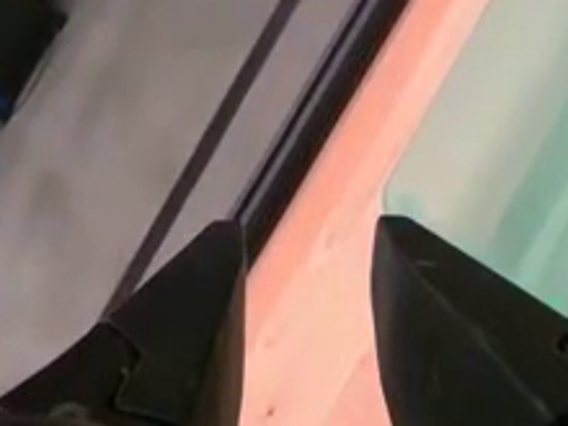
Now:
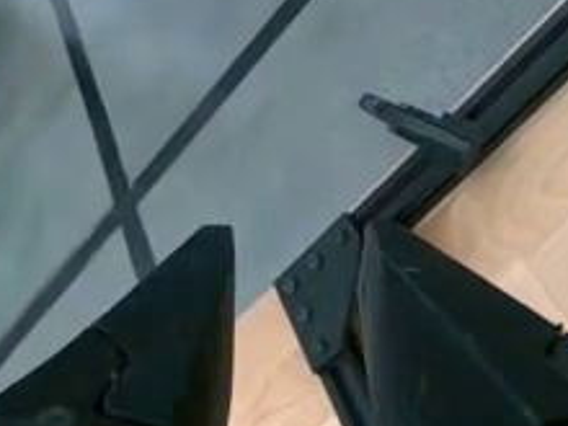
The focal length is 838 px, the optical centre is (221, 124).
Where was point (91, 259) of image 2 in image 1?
out of view
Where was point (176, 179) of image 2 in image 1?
out of view
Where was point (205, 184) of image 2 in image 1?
out of view
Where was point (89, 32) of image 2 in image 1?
out of view
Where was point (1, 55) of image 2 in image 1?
out of view
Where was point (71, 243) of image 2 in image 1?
out of view
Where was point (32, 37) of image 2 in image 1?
out of view
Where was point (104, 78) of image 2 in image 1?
out of view
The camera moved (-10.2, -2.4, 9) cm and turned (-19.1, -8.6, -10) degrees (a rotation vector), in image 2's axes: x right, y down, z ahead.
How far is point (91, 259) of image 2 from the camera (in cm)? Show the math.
Match in image 1: out of view, so can't triangulate
Depth ≈ 227.0 cm
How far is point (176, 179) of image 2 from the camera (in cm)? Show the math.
Match in image 1: out of view, so can't triangulate
Depth ≈ 209.7 cm
